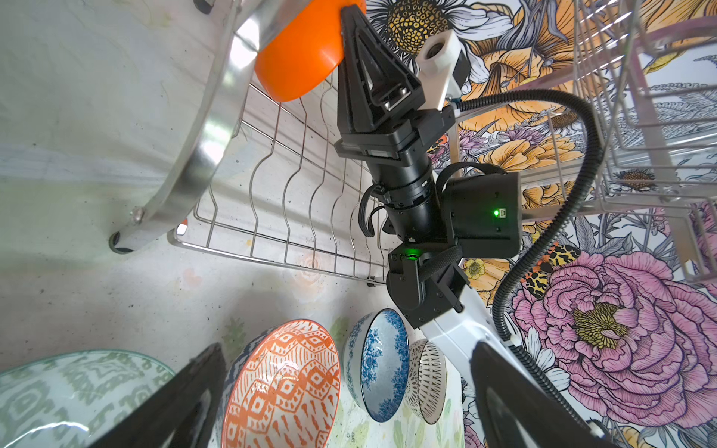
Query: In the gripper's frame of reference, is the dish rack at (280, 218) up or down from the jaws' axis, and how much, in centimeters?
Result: 4.4 down
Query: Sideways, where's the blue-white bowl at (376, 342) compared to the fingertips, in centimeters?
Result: 4.4 to the right
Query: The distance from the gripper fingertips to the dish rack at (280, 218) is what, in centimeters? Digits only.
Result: 21.4
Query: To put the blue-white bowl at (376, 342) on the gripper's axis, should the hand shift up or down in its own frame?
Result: down
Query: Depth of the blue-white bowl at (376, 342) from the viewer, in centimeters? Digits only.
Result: 37.3
